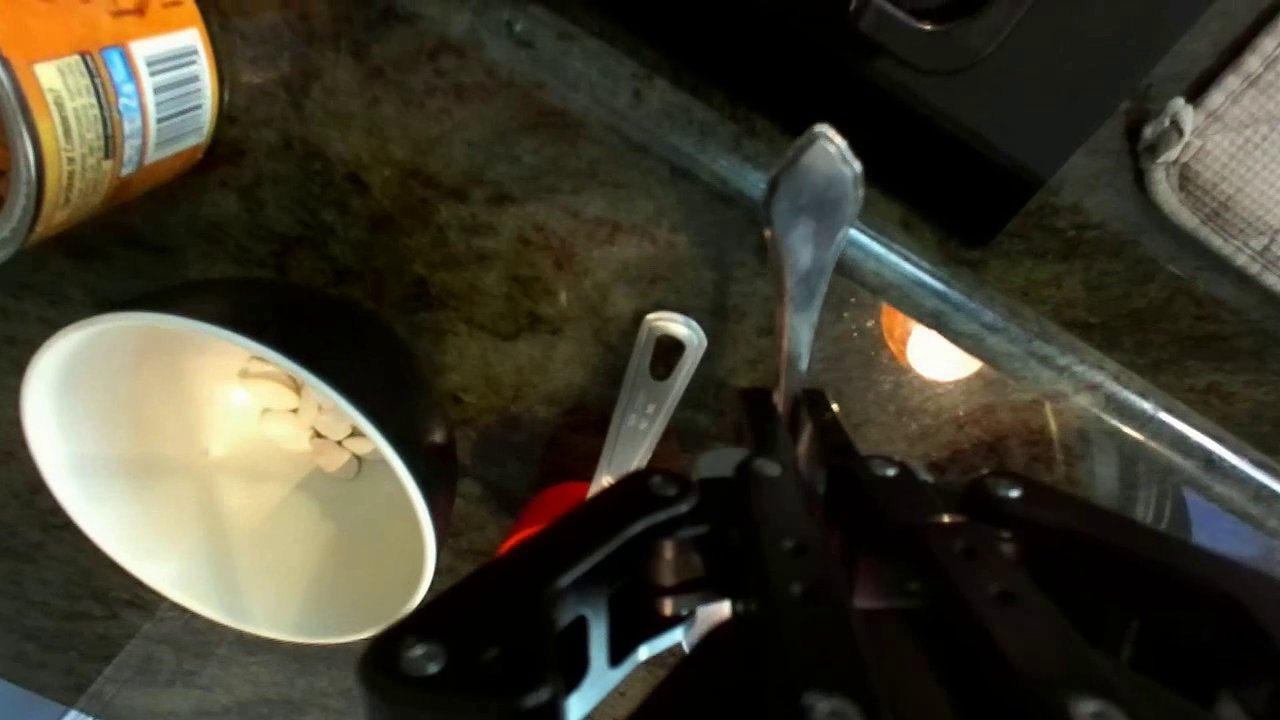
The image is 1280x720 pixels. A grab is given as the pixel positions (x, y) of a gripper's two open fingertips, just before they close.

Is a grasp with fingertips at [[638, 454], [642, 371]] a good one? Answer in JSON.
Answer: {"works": false, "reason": "finger_hits_object"}

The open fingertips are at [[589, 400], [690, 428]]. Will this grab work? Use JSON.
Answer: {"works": true}

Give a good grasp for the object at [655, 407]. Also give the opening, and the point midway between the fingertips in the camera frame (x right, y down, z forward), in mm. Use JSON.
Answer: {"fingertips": [[590, 367], [712, 412]], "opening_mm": 40, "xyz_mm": [2, 8, 228]}

